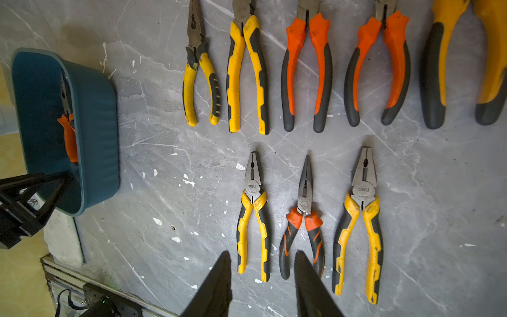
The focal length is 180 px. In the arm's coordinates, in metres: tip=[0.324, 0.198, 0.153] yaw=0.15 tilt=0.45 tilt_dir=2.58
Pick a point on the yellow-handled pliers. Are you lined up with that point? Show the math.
Yellow-handled pliers: at (198, 46)
Spot straight below the gripper: (298, 184)
Gap right in the image: about -0.134 m
Gap up in the image: about 0.160 m
Image right, in the arm's axes = (cos(yaw), sin(yaw)) = (cos(0.15), sin(0.15)) = (0.989, 0.149)
Image up, in the arm's axes = (-sin(yaw), cos(yaw)) = (-0.149, 0.989)
Move = gap right * image right + gap up * image up = -0.134 * (0.989, 0.149) + 0.160 * (-0.149, 0.989) = (-0.156, 0.138) m
Goal = tip + move = (0.324, 0.198) + (-0.156, 0.138) = (0.168, 0.336) m
Length of the move = sqrt((-0.156)^2 + 0.138^2) = 0.208 m
Lined up (within 0.02 m)? 0.208 >= 0.02, so no
